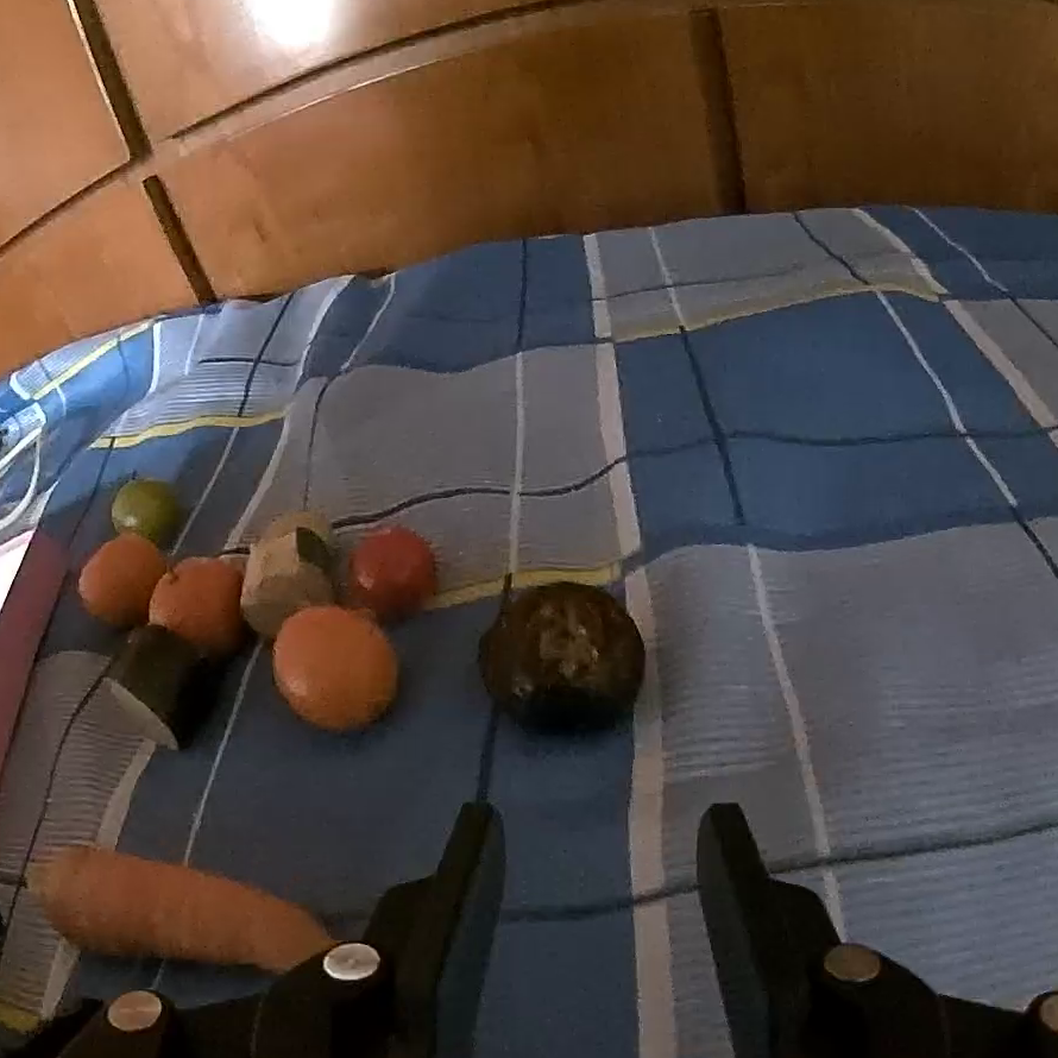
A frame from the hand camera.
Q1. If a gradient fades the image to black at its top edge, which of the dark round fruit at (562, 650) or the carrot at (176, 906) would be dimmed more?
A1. the dark round fruit

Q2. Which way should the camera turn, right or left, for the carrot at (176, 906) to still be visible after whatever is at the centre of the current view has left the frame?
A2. left

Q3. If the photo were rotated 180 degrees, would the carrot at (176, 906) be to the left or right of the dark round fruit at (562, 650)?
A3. right

